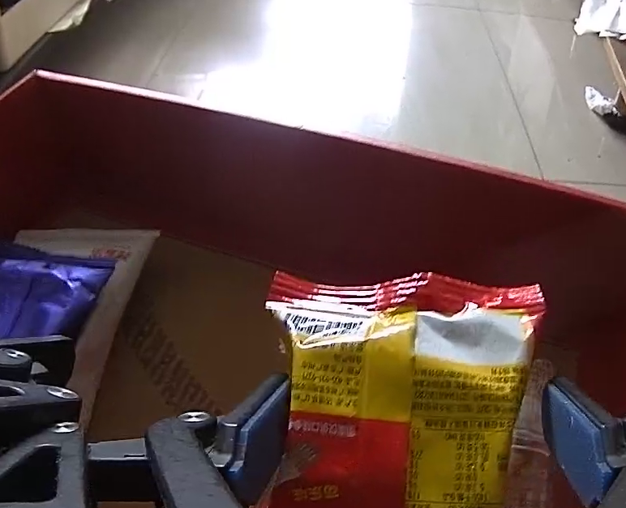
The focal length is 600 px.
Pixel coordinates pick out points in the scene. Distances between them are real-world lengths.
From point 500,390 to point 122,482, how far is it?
8.6 cm

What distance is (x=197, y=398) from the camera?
0.694 ft

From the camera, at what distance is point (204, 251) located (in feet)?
0.853

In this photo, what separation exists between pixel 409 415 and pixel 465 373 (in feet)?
0.053

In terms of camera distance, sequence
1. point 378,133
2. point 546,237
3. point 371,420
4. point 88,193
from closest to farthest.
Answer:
point 371,420, point 546,237, point 88,193, point 378,133

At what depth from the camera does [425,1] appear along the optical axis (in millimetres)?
1177

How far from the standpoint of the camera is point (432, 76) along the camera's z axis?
3.058 feet

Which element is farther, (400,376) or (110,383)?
(110,383)

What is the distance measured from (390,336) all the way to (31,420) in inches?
3.19

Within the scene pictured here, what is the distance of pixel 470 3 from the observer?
3.869 feet

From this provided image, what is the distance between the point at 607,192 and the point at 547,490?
26.41 inches

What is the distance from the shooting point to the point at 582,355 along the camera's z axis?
208mm

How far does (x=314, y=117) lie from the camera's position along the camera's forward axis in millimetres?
841

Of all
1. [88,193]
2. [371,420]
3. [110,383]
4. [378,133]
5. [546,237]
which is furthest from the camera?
[378,133]

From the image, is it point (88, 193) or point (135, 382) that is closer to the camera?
point (135, 382)

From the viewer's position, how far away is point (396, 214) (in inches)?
8.42

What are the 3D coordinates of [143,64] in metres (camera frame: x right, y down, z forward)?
(-0.296, -0.315, 0.965)

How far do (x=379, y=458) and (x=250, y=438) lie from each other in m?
0.039

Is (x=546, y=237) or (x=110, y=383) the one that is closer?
(x=546, y=237)

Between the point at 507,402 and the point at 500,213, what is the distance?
83 mm

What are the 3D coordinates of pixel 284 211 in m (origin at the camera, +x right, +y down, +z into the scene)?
(-0.011, -0.016, 0.234)

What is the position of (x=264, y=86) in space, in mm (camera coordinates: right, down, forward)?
(-79, -256, 906)

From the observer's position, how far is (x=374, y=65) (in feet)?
3.133
